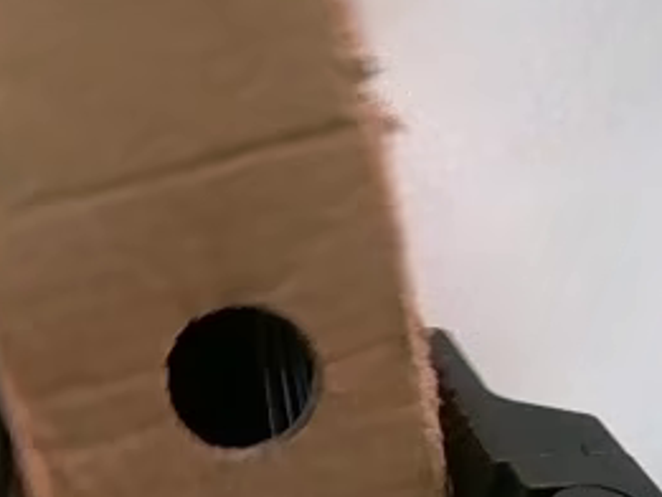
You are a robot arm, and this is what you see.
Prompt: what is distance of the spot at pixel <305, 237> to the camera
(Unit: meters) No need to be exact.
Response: Roughly 0.12 meters

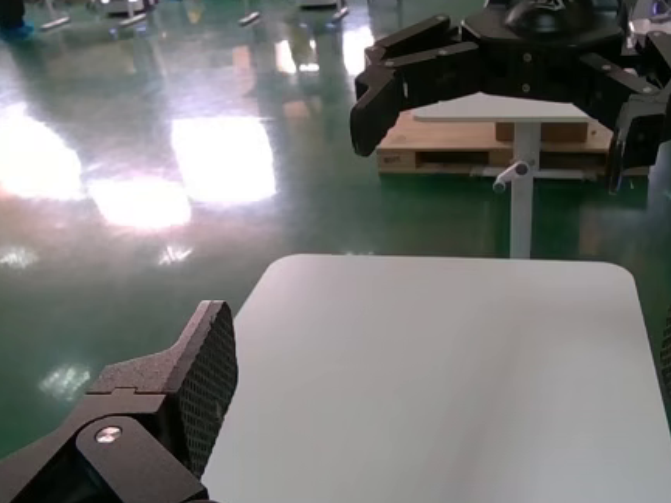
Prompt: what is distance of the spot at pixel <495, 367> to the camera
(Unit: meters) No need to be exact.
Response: Roughly 0.80 meters

